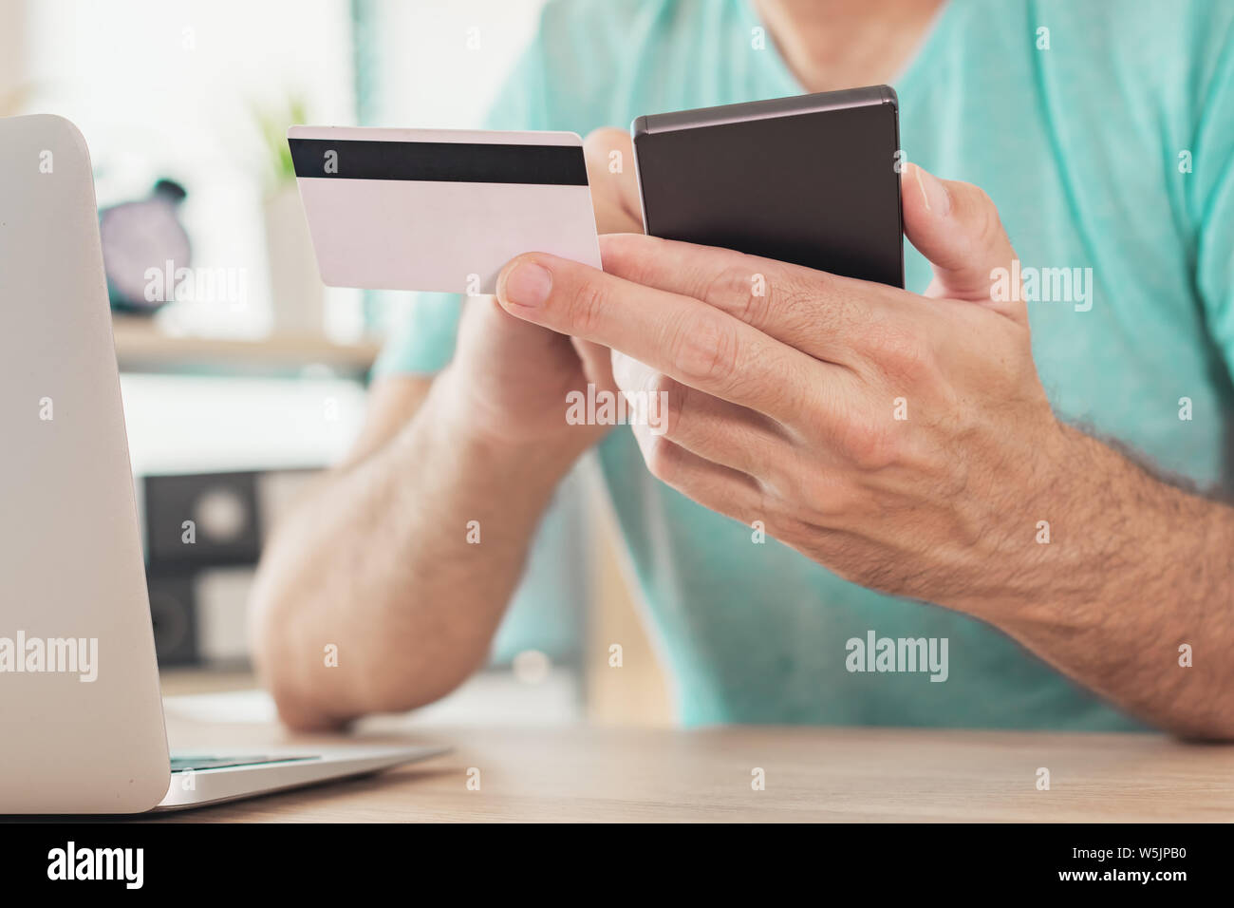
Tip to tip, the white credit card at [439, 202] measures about 0.08 meters.
